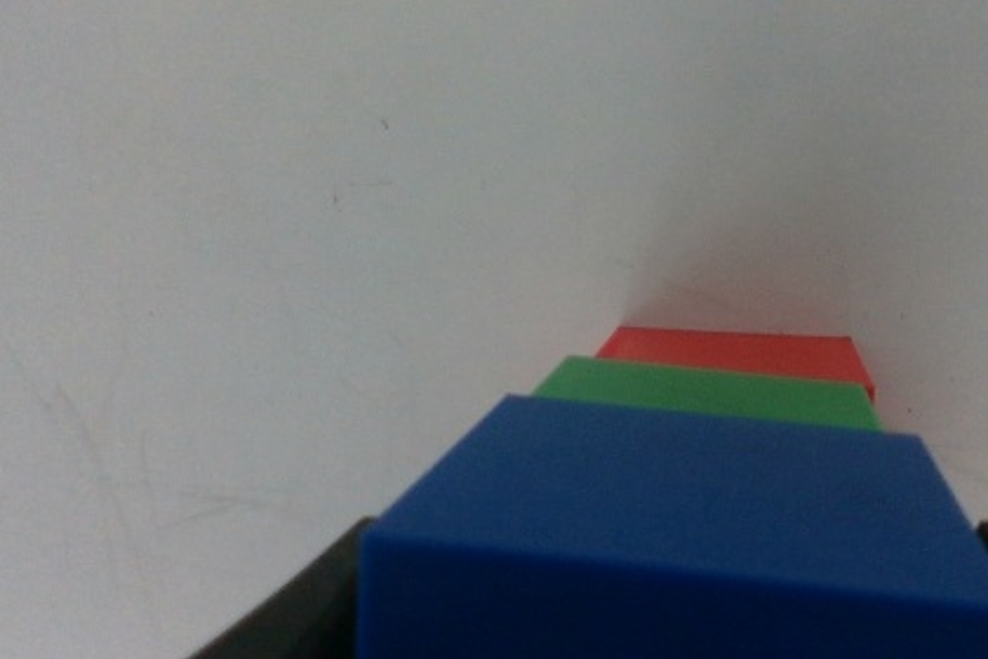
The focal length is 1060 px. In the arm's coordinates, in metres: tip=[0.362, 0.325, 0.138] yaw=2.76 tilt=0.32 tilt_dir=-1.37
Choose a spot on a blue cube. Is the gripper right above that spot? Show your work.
Blue cube: pixel (681, 563)
Spot straight below the gripper: (683, 596)
Error right in the picture ≈ 0.004 m
Error up in the picture ≈ 0.014 m
Picture right, in the arm's axes = (cos(yaw), sin(yaw)) = (cos(2.76), sin(2.76)) = (-0.928, 0.372)
Picture up, in the arm's axes = (-sin(yaw), cos(yaw)) = (-0.372, -0.928)
Move = error right * picture right + error up * picture up = 0.004 * (-0.928, 0.372) + 0.014 * (-0.372, -0.928) = (-0.009, -0.012) m
New position = tip + move = (0.362, 0.325) + (-0.009, -0.012) = (0.353, 0.313) m
Length of the move = sqrt((-0.009)^2 + (-0.012)^2) = 0.015 m
Lined up (within 0.02 m)? 0.015 < 0.02, so yes
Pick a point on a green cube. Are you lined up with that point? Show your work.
Green cube: pixel (709, 391)
Spot straight below the gripper: (683, 596)
Error right in the picture ≈ -0.003 m
Error up in the picture ≈ 0.014 m
Picture right, in the arm's axes = (cos(yaw), sin(yaw)) = (cos(2.76), sin(2.76)) = (-0.928, 0.372)
Picture up, in the arm's axes = (-sin(yaw), cos(yaw)) = (-0.372, -0.928)
Move = error right * picture right + error up * picture up = -0.003 * (-0.928, 0.372) + 0.014 * (-0.372, -0.928) = (-0.002, -0.014) m
New position = tip + move = (0.362, 0.325) + (-0.002, -0.014) = (0.360, 0.311) m
Length of the move = sqrt((-0.002)^2 + (-0.014)^2) = 0.014 m
Lined up (within 0.02 m)? 0.014 < 0.02, so yes
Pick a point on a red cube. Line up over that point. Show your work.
Red cube: pixel (739, 351)
Spot straight below the gripper: (683, 596)
Error right in the picture ≈ -0.001 m
Error up in the picture ≈ 0.016 m
Picture right, in the arm's axes = (cos(yaw), sin(yaw)) = (cos(2.76), sin(2.76)) = (-0.928, 0.372)
Picture up, in the arm's axes = (-sin(yaw), cos(yaw)) = (-0.372, -0.928)
Move = error right * picture right + error up * picture up = -0.001 * (-0.928, 0.372) + 0.016 * (-0.372, -0.928) = (-0.005, -0.015) m
New position = tip + move = (0.362, 0.325) + (-0.005, -0.015) = (0.357, 0.310) m
Length of the move = sqrt((-0.005)^2 + (-0.015)^2) = 0.016 m
Already lined up (within 0.02 m)? 0.016 < 0.02, so yes
